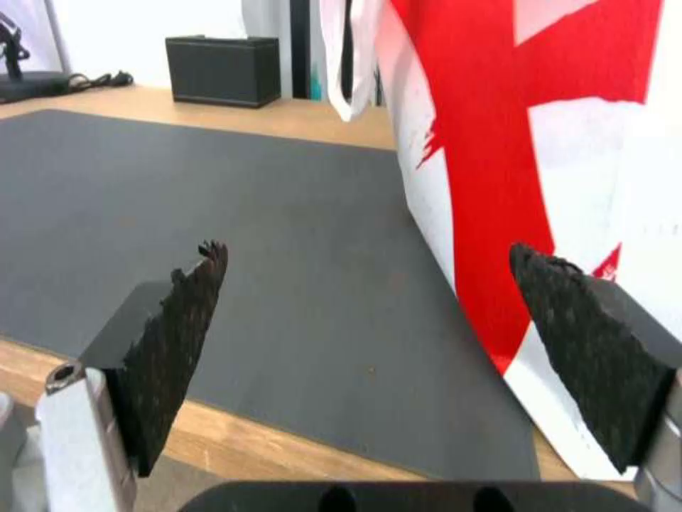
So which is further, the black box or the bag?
black box
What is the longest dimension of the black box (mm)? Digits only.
228
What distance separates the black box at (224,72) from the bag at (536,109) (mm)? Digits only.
682
